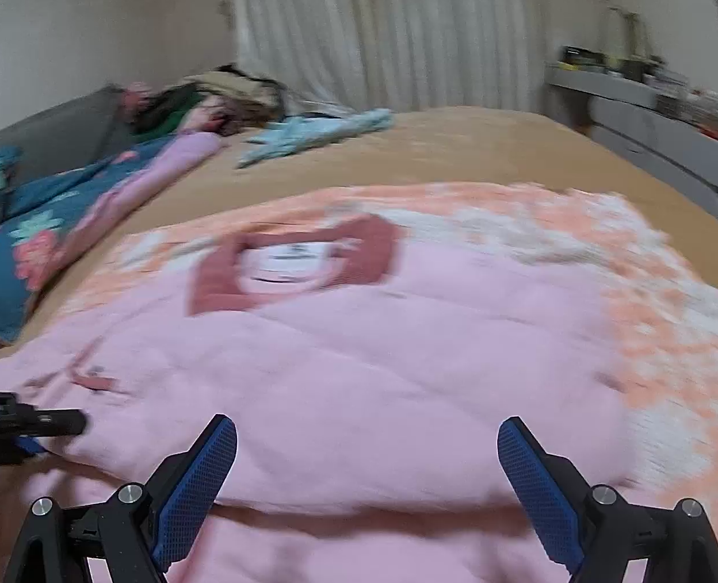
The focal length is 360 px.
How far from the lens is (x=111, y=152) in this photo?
1495 millimetres

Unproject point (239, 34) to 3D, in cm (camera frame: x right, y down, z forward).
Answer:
(-87.9, -191.7, 198.2)

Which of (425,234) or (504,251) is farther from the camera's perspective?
(425,234)

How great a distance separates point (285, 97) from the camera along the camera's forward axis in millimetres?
2299

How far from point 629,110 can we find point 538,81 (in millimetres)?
1039

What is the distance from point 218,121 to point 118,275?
1.617 meters

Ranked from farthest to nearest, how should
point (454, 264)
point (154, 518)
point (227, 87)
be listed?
point (227, 87) → point (454, 264) → point (154, 518)

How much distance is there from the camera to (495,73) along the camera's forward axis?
207.3 cm

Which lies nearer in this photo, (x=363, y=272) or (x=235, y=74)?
(x=363, y=272)

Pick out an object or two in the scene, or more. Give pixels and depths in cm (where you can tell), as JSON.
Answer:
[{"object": "bed", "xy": [485, 138], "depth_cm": 84.2}, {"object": "pink jacket", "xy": [347, 363]}]

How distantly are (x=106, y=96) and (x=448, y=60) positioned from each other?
2.234 meters

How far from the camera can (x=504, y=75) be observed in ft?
6.783

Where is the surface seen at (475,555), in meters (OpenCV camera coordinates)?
(0.056, 0.125, 0.128)

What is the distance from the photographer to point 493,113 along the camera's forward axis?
121.6 cm

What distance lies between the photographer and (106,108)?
1437 mm

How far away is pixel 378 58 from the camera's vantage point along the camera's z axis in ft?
6.952

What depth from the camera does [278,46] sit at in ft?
6.817

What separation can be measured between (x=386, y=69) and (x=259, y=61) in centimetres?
93.0
